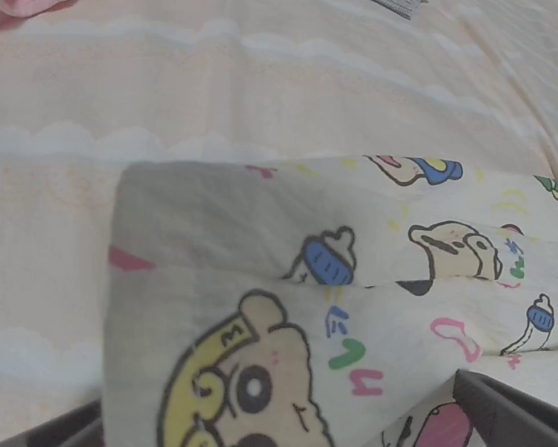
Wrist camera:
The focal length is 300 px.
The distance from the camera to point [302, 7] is 17 cm.
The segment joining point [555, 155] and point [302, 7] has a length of 23 cm.
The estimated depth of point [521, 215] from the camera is 13 cm.
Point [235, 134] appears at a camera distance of 12 cm.
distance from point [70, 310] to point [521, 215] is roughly 20 cm
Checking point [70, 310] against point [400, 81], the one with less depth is point [70, 310].
